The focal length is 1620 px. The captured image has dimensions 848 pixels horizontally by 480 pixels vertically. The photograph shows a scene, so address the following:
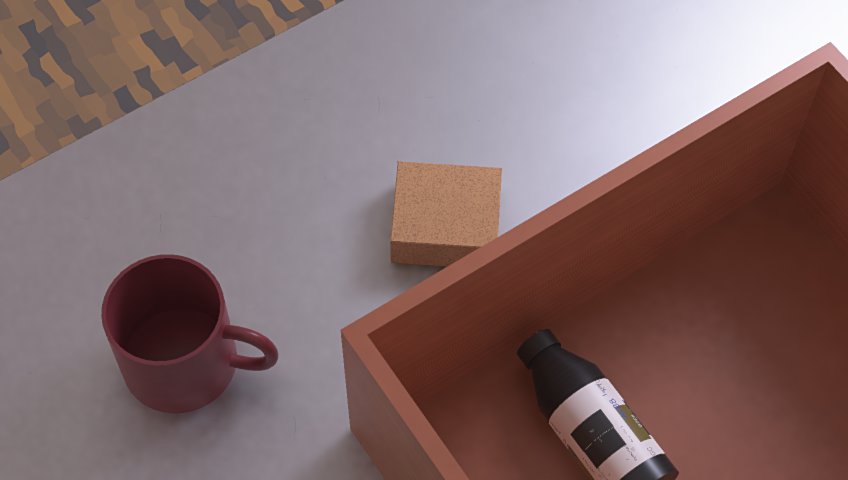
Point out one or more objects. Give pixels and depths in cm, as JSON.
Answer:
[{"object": "mug", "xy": [173, 326], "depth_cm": 119.9}]

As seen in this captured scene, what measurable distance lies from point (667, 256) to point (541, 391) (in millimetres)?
167

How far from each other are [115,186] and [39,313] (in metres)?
0.119

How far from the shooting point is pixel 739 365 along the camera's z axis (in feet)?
3.894

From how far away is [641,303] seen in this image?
121.0 centimetres

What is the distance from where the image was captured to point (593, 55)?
131.9 cm

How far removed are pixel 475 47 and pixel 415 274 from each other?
0.213 m

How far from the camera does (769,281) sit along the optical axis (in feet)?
4.001

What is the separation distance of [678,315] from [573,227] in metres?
0.170

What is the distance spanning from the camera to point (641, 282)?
1219 mm

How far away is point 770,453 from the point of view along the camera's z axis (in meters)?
1.155

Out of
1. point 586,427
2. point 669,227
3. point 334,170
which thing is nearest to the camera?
point 586,427

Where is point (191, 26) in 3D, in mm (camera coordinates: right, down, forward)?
(-352, -323, 2452)

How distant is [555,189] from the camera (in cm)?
126.0

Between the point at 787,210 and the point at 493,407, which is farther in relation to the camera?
the point at 787,210

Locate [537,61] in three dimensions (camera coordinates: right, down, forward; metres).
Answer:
(0.092, -0.145, 1.316)

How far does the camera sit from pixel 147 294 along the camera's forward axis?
1.171 m

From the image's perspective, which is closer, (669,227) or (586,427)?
(586,427)
